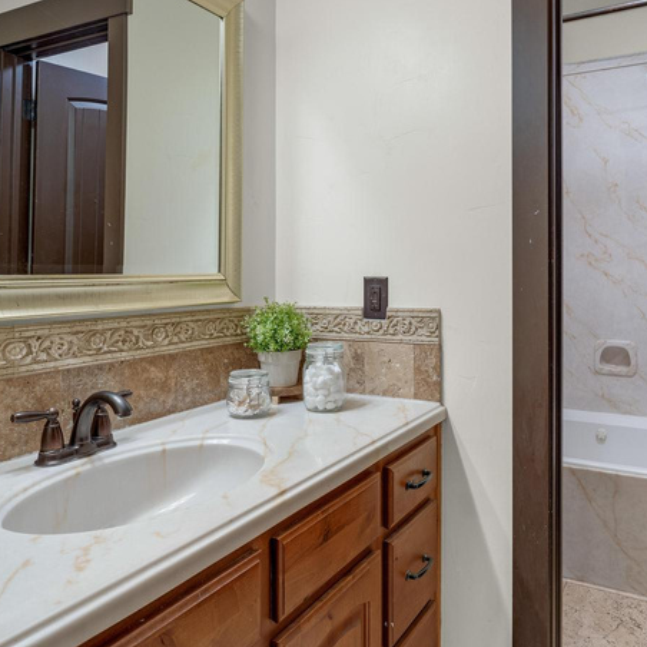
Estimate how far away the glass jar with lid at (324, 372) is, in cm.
147.7
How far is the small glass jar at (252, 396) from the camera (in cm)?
140.8
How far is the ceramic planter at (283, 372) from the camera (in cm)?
158.8
